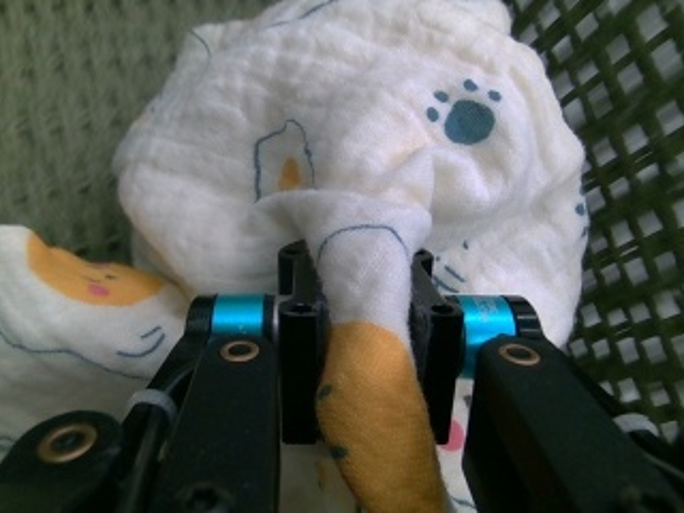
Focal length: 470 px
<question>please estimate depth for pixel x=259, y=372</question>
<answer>I'd say 6.5 centimeters.</answer>
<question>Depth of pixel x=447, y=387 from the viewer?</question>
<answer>Approximately 8.4 centimeters.</answer>
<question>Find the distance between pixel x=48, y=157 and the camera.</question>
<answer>15.5 centimeters.</answer>
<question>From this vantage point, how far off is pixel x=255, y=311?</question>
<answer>It's roughly 8.3 centimeters from the lens.</answer>
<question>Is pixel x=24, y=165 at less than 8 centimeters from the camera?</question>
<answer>no</answer>
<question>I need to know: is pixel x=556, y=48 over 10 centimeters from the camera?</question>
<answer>yes</answer>
